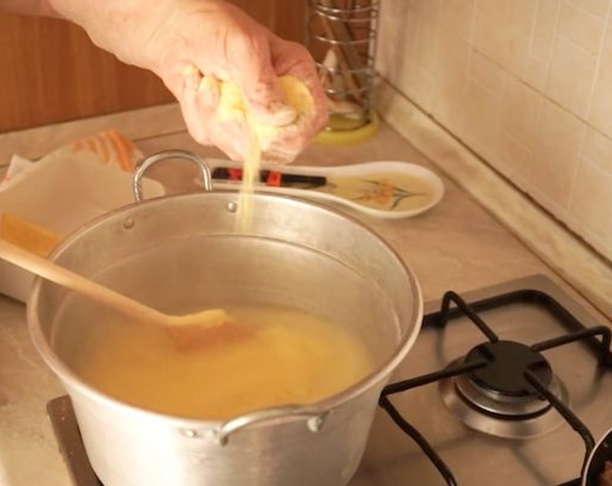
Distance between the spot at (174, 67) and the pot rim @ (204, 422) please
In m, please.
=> 0.35 m
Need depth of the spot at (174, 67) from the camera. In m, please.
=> 1.20 m
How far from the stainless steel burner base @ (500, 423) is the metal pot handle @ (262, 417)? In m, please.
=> 0.32 m
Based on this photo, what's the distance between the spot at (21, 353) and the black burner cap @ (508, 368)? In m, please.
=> 0.44 m
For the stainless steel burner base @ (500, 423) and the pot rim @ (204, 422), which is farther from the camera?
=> the stainless steel burner base
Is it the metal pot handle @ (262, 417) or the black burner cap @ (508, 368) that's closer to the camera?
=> the metal pot handle
